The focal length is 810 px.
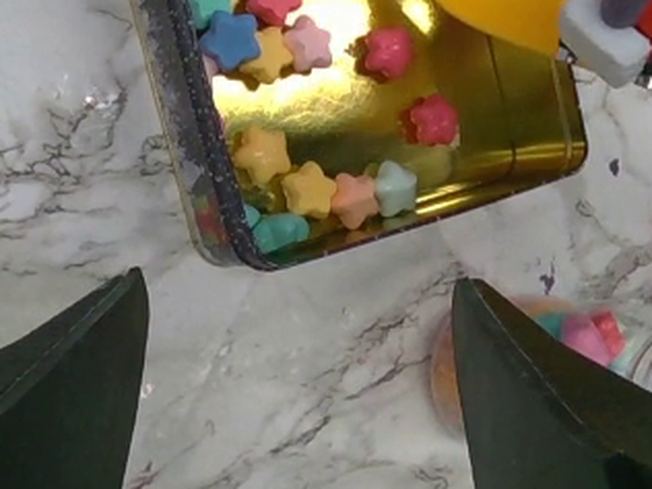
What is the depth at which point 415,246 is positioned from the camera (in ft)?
1.243

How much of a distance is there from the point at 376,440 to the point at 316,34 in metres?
0.180

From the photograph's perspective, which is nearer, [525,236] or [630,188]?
[525,236]

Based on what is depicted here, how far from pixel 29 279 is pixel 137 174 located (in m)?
0.056

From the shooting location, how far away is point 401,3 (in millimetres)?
367

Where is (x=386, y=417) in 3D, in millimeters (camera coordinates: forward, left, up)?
(370, -28, -78)

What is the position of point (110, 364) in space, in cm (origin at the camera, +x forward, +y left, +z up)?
(12.4, 3.3, -1.8)

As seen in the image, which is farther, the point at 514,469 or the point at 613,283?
the point at 613,283

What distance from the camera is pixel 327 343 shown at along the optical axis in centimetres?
35.6

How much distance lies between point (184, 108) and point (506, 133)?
0.159 m

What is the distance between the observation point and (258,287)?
34.0 centimetres

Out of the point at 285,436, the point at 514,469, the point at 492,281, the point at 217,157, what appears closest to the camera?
the point at 514,469

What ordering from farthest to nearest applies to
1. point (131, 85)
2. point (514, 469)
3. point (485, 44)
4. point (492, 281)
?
point (492, 281), point (485, 44), point (131, 85), point (514, 469)

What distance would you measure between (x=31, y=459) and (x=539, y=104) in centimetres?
30.6

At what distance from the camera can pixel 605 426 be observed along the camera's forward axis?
0.267 ft

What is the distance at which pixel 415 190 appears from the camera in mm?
358

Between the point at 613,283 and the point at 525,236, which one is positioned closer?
the point at 525,236

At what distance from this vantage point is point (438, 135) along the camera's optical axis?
36.5 cm

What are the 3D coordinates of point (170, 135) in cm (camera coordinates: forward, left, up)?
(31.3, 6.0, 4.3)

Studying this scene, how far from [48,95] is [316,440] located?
7.07 inches

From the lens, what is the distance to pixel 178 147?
1.008 feet

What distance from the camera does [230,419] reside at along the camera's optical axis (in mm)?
335

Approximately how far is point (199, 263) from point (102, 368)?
0.685 feet
